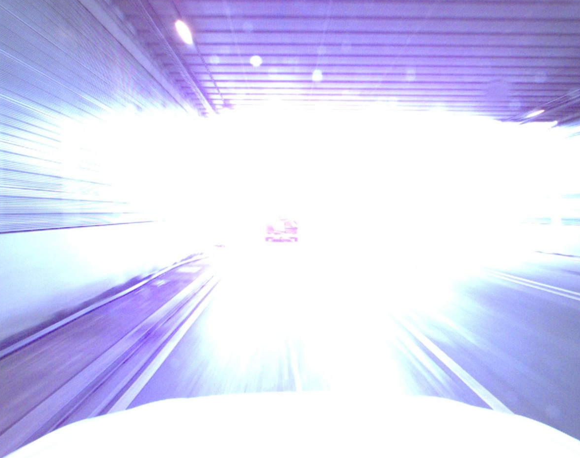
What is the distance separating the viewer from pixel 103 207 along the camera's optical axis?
27.4ft

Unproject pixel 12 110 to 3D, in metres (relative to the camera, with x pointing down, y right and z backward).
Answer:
(-1.39, -3.29, -5.58)

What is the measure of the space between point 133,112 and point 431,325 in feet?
24.1

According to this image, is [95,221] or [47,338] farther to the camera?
[95,221]

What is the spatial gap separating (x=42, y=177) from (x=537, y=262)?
13.2m

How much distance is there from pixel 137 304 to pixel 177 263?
597 centimetres

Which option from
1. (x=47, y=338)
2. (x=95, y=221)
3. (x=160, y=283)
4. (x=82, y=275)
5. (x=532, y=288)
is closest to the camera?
(x=47, y=338)

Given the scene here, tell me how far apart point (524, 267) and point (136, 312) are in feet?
33.9

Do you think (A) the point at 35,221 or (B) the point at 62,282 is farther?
(B) the point at 62,282

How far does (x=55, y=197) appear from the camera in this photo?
6.54 m

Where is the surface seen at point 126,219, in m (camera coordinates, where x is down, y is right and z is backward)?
(-0.20, -3.28, -9.48)

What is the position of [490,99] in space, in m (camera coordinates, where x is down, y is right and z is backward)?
(-4.47, 6.98, -16.46)

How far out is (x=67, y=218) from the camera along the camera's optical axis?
22.8 ft

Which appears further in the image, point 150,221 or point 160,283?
point 150,221

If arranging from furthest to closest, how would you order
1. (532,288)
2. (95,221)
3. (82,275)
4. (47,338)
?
(532,288) → (95,221) → (82,275) → (47,338)

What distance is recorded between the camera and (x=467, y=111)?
709 inches

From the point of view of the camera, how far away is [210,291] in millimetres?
9387

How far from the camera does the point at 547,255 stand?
1601 cm

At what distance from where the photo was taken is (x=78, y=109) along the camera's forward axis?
24.0 feet

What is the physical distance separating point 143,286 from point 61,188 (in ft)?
11.7

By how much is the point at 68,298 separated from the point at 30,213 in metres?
1.54

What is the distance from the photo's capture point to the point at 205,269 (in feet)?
41.4

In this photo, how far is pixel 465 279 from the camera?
1059 centimetres
